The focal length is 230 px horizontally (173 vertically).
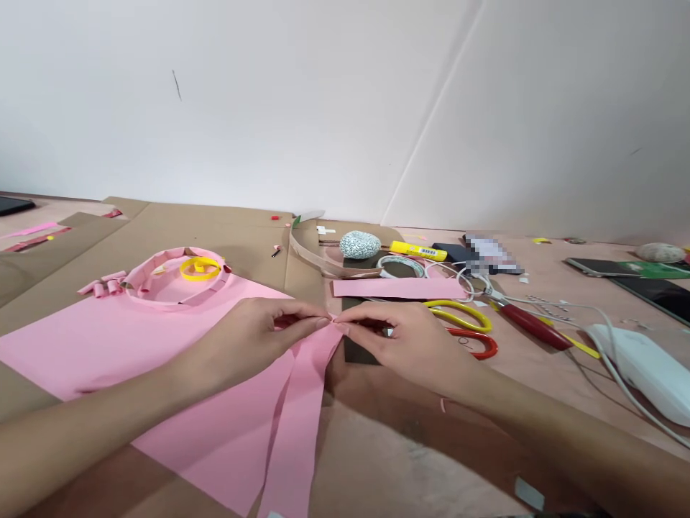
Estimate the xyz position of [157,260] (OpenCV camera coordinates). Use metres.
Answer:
(-0.268, 0.003, 0.304)

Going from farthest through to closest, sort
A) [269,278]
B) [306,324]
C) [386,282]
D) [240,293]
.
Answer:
1. [386,282]
2. [269,278]
3. [240,293]
4. [306,324]

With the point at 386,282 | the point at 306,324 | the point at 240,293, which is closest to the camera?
the point at 306,324

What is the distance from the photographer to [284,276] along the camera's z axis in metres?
0.363

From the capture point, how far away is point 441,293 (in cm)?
39.2

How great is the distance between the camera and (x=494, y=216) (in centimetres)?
71.4

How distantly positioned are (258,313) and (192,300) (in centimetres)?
15.2

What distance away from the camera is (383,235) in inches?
22.45

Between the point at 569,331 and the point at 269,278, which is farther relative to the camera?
the point at 569,331

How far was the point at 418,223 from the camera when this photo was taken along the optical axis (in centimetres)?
64.4

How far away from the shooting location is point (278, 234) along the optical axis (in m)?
0.463

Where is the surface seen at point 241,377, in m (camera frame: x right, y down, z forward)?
(-0.080, 0.122, 0.170)

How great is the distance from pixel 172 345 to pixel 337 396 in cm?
18.4

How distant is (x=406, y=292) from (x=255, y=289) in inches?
9.34

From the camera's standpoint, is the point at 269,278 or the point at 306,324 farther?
the point at 269,278

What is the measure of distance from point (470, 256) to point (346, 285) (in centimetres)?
30.4

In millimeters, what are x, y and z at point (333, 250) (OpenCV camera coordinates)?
(-26, -24, 469)

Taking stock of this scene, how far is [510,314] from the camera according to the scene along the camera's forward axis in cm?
39.0

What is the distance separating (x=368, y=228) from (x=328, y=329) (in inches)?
15.72

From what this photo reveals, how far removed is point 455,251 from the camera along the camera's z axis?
1.707 ft

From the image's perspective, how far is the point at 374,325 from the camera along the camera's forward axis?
260 mm

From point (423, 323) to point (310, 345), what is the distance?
0.128 meters
